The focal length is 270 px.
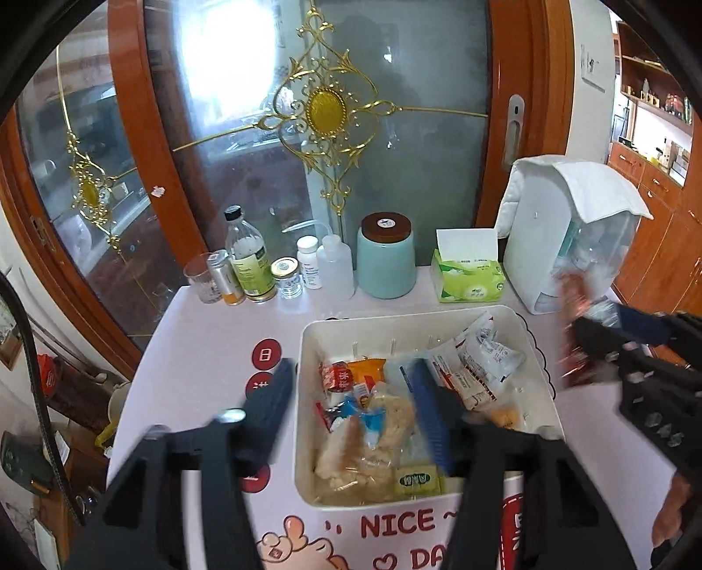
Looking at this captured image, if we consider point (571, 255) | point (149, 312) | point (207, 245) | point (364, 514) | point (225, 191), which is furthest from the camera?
point (149, 312)

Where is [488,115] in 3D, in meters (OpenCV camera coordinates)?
(0.253, -0.330, 0.359)

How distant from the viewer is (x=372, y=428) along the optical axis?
11.12 inches

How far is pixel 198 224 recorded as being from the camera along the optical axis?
50.1 centimetres

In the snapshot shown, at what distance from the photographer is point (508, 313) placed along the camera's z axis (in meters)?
0.353

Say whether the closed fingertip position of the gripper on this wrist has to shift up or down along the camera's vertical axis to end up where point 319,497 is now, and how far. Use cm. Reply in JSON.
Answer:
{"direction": "down", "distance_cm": 20.0}

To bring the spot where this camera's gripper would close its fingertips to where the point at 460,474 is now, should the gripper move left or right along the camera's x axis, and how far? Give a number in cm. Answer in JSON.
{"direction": "right", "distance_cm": 3.3}

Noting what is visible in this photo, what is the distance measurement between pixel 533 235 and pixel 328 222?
39.0 cm

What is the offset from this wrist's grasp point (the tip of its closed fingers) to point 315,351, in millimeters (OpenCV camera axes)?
(-50, 44, 257)

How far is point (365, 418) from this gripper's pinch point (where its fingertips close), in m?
0.191

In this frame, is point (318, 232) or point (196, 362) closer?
point (196, 362)

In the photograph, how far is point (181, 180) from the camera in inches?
16.75

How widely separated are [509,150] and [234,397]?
662 millimetres

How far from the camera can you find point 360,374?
0.356 meters

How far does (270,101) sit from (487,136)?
0.391m

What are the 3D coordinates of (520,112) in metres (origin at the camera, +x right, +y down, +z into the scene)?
(0.317, -0.341, 0.335)

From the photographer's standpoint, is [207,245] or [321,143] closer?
[321,143]

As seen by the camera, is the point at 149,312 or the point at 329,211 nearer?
the point at 329,211

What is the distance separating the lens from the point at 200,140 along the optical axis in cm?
37.7

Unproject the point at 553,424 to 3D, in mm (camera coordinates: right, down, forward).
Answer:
(247, 155, 230)

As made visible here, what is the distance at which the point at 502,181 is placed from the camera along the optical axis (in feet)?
1.440

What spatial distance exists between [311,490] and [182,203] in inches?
21.19

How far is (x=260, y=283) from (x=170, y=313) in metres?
0.260

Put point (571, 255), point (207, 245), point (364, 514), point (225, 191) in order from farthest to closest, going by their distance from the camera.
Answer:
point (207, 245), point (225, 191), point (571, 255), point (364, 514)

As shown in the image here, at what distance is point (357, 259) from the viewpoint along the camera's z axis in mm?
484

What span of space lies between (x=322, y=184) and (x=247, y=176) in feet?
0.467

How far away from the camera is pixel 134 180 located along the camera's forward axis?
0.428m
